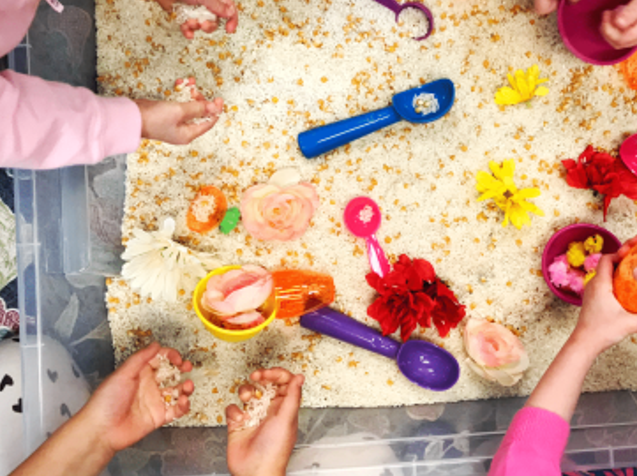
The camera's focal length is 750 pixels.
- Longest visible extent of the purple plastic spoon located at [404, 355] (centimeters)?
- 17.8 centimetres
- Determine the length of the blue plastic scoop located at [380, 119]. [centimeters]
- 17.2 centimetres
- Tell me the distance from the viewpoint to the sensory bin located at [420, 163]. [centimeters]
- 80.9 centimetres
